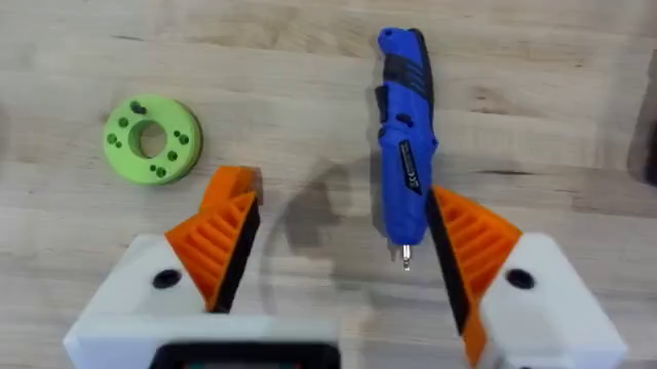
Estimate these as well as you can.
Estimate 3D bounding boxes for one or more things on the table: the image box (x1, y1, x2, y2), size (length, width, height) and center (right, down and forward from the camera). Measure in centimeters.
1. blue electric screwdriver: [376, 28, 438, 271]; [21.8, 5.0, 4.5]; [7.3, -3.6, 35.6] cm
2. green plastic ring: [103, 94, 202, 184]; [9.2, 8.5, 2.4]; [-17.0, -4.2, 37.0] cm

